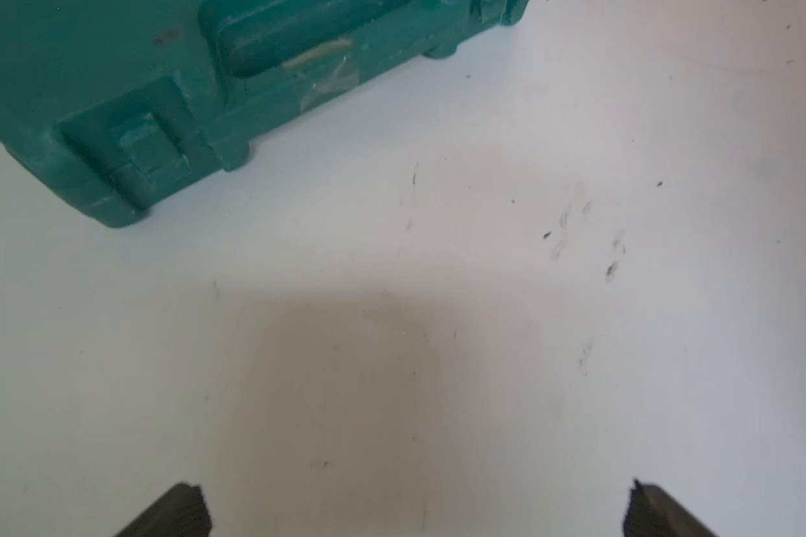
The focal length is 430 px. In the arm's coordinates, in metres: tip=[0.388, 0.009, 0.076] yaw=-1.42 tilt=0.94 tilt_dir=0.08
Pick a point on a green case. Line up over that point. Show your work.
Green case: at (163, 11)
Spot straight below the gripper: (402, 502)
Gap right in the image: about -0.093 m
Gap up in the image: about 0.152 m
Image right, in the arm's axes = (cos(yaw), sin(yaw)) = (cos(-1.42), sin(-1.42)) = (0.150, -0.989)
Image up, in the arm's axes = (-sin(yaw), cos(yaw)) = (0.989, 0.150)
Move = gap right * image right + gap up * image up = -0.093 * (0.150, -0.989) + 0.152 * (0.989, 0.150) = (0.136, 0.115) m
Goal = tip + move = (0.388, 0.009) + (0.136, 0.115) = (0.524, 0.124) m
Distance to move = sqrt(0.136^2 + 0.115^2) = 0.178 m
Lined up before moving (within 0.02 m)? 0.178 >= 0.02, so no
